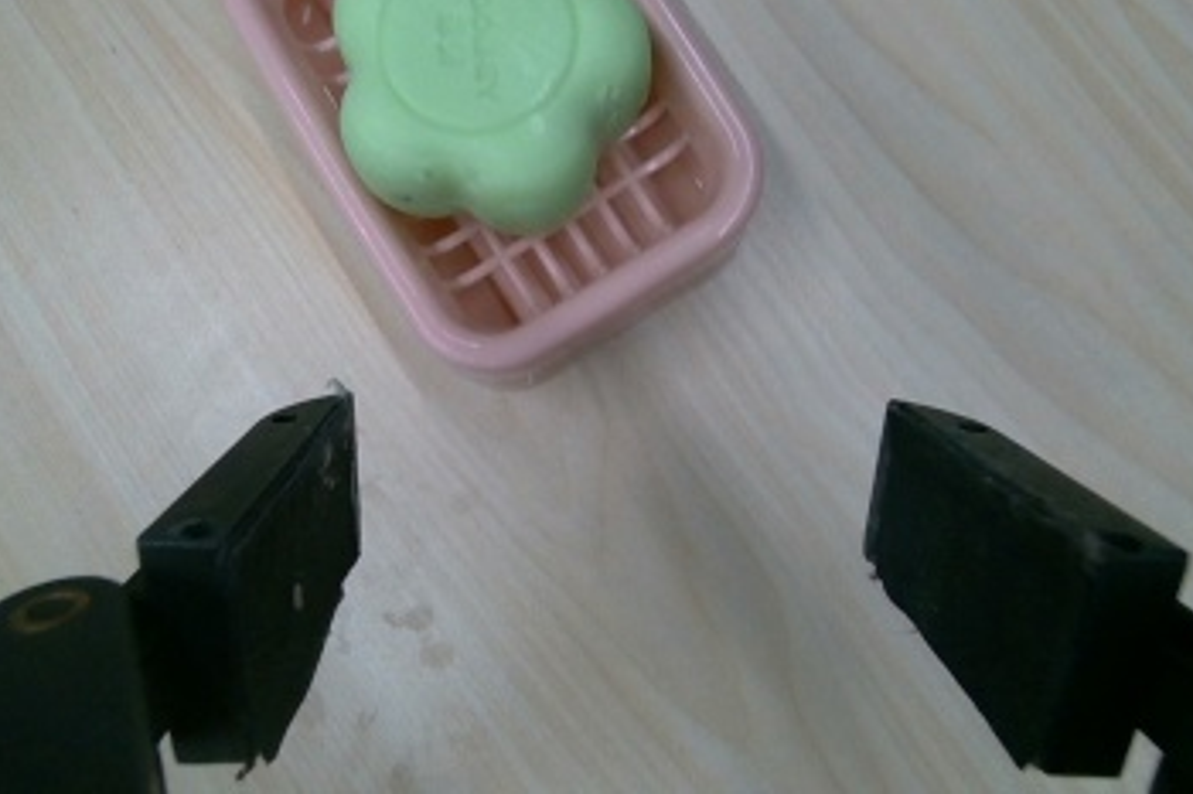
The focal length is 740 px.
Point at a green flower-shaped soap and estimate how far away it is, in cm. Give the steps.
Location: (499, 63)
Edges: (342, 105), (639, 105)
Size in the image = 639 - 342 = 297 px
Real size ≈ 5.9 cm
Distance from the camera = focal length · real size / size in the image = 740 · 5.9 / 297 = 14.7 cm
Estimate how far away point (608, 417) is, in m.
0.187
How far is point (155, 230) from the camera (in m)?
0.200
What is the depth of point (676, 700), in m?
0.182
